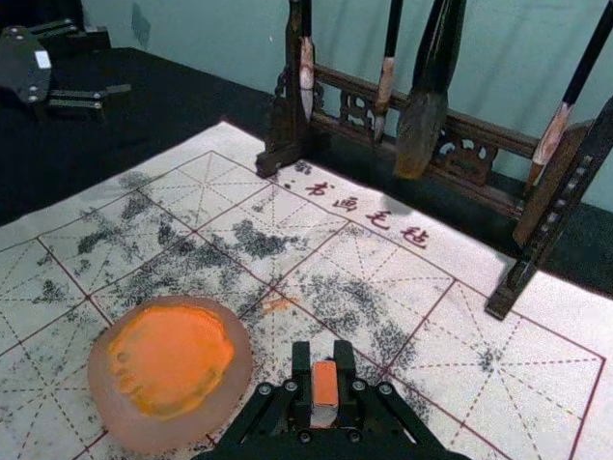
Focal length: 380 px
(1) How much deeper does the point at column 70, row 241 sit in the image than the point at column 245, row 448?
A: 28 inches
B: 16 inches
C: 9 inches
D: 5 inches
Solution: C: 9 inches
(2) Can you tell if the point at column 376, row 374 is more than 20 inches away from the camera?
A: No
B: Yes
Solution: A: No
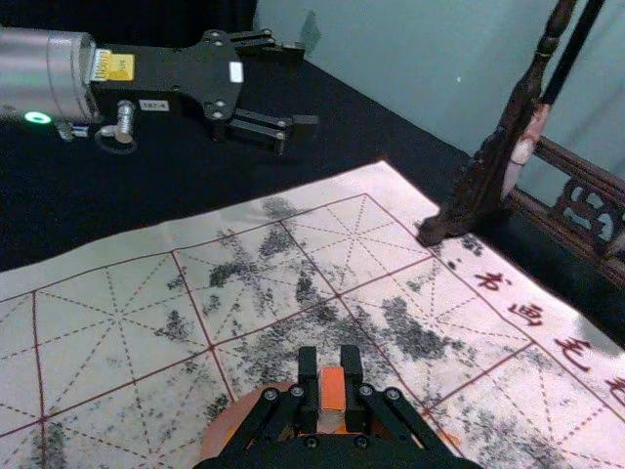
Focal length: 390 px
(3) How much deeper does the point at column 251, row 108 sit in the image than the point at column 612, row 106?
A: 8 inches
B: 5 inches
C: 12 inches
D: 4 inches
Solution: A: 8 inches
(4) Can you tell if the point at column 526, row 136 is more than 20 inches away from the camera?
A: No
B: Yes
Solution: A: No
